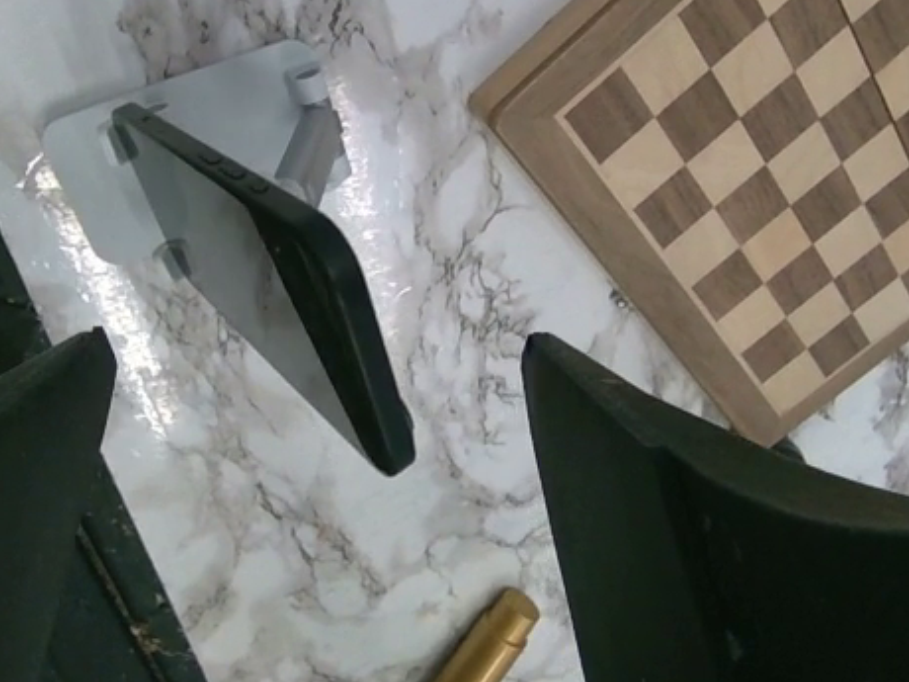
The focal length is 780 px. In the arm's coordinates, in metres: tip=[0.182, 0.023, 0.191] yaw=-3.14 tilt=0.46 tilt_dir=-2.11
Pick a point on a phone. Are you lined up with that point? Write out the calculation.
Phone: at (275, 287)
Where the gripper would land: (297, 301)
Error right in the picture: about -0.002 m
Error up in the picture: about -0.005 m
Picture right, in the arm's axes = (cos(yaw), sin(yaw)) = (cos(-3.14), sin(-3.14)) = (-1.000, -0.002)
Picture up, in the arm's axes = (-sin(yaw), cos(yaw)) = (0.002, -1.000)
Move = error right * picture right + error up * picture up = -0.002 * (-1.000, -0.002) + (-0.005) * (0.002, -1.000) = (0.002, 0.005) m
Goal = tip + move = (0.182, 0.023) + (0.002, 0.005) = (0.184, 0.028) m
Length of the move = sqrt(0.002^2 + 0.005^2) = 0.005 m
Lined up (within 0.02 m)? 0.005 < 0.02, so yes
